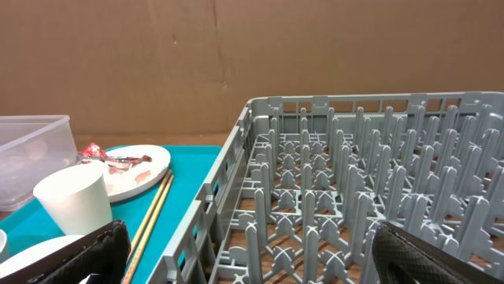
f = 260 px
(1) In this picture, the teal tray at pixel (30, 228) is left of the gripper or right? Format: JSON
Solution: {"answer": "left"}
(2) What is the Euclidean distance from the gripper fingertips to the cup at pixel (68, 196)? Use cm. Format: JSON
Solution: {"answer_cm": 29.9}
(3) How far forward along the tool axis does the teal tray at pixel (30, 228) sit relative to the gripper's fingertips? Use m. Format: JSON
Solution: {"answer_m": 0.217}
